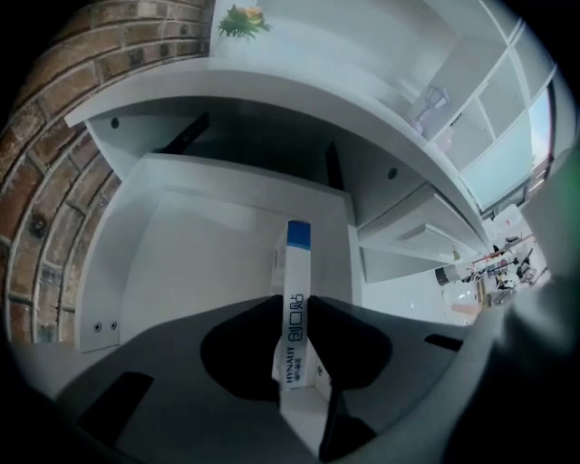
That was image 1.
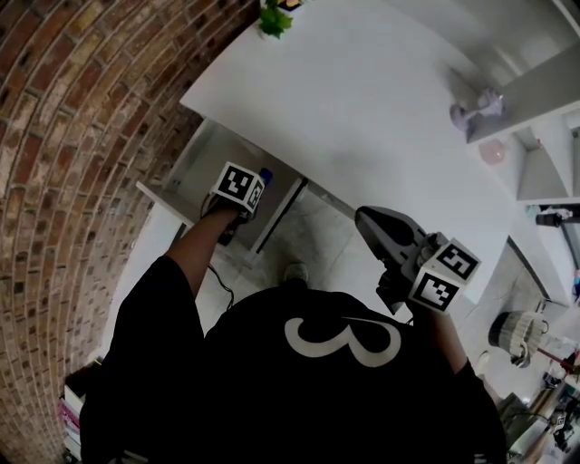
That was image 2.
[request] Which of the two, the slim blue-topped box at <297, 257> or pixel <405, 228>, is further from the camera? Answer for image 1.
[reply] pixel <405, 228>
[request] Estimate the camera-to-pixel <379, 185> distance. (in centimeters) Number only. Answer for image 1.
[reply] 15.2
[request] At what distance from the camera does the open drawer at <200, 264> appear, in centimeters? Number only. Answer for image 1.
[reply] 17.4
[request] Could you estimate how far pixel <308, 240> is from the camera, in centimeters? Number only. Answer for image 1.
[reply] 10.8
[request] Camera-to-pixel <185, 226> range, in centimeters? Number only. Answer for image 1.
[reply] 18.5
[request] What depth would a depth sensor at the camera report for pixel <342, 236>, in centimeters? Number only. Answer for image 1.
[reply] 18.8
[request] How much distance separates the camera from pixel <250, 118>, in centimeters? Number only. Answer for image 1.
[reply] 26.1
